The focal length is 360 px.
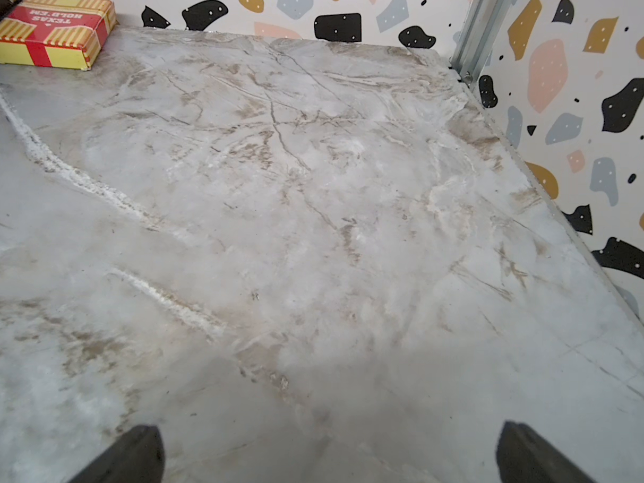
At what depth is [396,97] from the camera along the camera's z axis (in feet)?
1.113

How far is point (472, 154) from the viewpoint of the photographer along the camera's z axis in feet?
0.975

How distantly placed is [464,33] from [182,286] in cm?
43.0

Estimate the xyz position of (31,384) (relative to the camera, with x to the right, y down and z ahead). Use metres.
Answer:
(-0.122, 0.056, 0.154)

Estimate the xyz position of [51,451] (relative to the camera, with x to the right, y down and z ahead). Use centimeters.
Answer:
(-10.4, 7.5, 14.1)

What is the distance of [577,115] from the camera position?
0.318 metres

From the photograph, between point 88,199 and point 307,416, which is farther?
point 88,199

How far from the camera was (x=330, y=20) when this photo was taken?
0.401 m

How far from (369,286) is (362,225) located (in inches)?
1.71

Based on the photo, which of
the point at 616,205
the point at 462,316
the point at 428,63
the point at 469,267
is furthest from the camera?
the point at 428,63

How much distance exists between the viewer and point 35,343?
0.539ft

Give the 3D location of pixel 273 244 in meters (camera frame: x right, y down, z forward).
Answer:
(-0.029, 0.002, 0.214)

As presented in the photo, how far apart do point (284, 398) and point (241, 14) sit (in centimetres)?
37.4

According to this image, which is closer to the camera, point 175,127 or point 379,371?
point 379,371

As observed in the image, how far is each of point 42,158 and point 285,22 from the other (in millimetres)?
277

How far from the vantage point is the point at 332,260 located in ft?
0.697

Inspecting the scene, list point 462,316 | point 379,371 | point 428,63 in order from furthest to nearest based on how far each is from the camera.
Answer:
point 428,63 > point 462,316 > point 379,371

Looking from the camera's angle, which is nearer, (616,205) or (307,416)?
(307,416)

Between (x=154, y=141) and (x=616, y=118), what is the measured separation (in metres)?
0.363

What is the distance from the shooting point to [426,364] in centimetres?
18.0

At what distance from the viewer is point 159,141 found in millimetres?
257

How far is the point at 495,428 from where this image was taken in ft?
0.541

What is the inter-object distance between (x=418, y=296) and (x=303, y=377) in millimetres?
79
